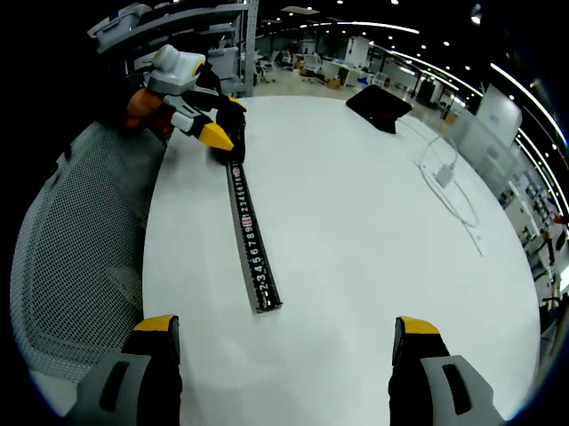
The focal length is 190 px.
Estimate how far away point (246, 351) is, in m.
0.14
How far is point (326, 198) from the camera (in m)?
0.26
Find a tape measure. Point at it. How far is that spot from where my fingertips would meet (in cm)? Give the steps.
Where the fingertips would meet: pixel (292, 311), depth ~ 12.5 cm
Tape measure: pixel (261, 286), depth ~ 16.8 cm
Ahead = object depth - fingertip depth = 16.8 - 12.5 = 4.3 cm
Right of the fingertips ~ -2.7 cm
Down from the fingertips ~ -0.5 cm
Straight-line distance = sqrt(ahead**2 + right**2 + down**2) = sqrt(4.3**2 + (-2.7)**2 + (-0.5)**2) = 5.1 cm
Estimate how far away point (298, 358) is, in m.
0.14
